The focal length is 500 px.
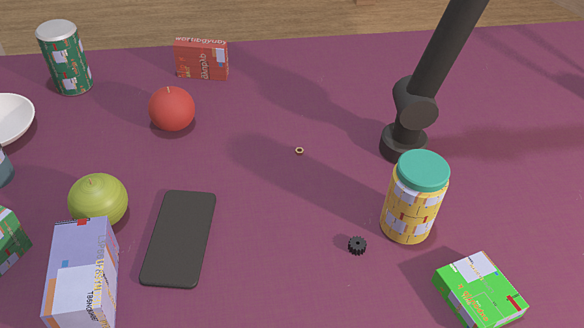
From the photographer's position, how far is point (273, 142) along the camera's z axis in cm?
84.1

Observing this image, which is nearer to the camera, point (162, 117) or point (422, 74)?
point (422, 74)

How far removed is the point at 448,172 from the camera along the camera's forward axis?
0.631 m

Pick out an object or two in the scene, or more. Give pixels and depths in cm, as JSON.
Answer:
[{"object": "jar", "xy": [414, 196], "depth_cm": 62.8}, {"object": "phone", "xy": [178, 240], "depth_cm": 68.9}, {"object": "gear", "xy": [357, 245], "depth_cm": 68.8}, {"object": "box", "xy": [81, 275], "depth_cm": 57.4}]

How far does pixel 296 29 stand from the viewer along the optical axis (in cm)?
248.5

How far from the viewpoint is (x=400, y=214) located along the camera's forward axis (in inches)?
26.12

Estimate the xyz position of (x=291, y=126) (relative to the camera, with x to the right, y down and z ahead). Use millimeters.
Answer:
(-2, -66, 871)

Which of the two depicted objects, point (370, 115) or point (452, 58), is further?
point (370, 115)

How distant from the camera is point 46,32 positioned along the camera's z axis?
827mm

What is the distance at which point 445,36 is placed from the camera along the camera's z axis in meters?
0.661

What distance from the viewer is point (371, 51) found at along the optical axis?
1.042 meters

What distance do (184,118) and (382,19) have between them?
199.8 centimetres

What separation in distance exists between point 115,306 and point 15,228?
0.168 metres

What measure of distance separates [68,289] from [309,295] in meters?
0.290

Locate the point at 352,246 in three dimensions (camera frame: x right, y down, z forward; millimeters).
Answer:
(84, 115, 687)

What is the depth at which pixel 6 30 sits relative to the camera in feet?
7.810

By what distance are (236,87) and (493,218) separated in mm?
507

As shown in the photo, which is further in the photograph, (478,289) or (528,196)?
(528,196)
